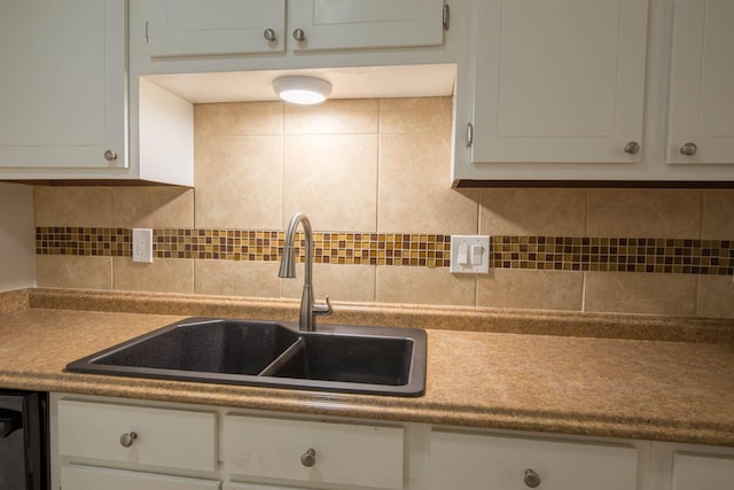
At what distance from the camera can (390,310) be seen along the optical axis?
50.9 inches

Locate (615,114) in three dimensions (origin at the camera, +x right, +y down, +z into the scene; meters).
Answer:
(0.57, -0.30, 0.92)

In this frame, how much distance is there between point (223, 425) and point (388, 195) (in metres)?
0.80

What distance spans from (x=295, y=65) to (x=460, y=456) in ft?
3.14

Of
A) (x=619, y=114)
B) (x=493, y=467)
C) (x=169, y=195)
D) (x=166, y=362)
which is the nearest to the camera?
(x=493, y=467)

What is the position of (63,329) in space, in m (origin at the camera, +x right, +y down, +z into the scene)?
(-0.90, 0.25, 1.20)

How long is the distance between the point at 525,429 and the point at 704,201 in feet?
3.09

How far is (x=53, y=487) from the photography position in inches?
34.5

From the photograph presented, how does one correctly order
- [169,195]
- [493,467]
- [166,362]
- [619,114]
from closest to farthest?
[493,467]
[619,114]
[166,362]
[169,195]

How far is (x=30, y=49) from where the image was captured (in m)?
1.11

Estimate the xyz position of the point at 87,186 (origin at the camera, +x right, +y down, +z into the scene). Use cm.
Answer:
(-99, -21, 143)

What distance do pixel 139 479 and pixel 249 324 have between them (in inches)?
20.5

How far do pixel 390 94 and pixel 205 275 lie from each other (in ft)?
2.85

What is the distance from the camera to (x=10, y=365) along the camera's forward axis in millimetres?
898

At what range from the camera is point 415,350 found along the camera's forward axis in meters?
1.03

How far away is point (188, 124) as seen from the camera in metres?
1.35

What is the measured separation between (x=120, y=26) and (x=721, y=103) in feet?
4.85

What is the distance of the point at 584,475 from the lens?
0.73 m

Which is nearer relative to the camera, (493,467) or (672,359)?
(493,467)

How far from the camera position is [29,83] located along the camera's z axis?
1119 millimetres

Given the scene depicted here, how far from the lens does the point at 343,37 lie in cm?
99

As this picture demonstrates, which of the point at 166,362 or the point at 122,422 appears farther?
the point at 166,362

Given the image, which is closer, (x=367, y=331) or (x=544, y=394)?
(x=544, y=394)
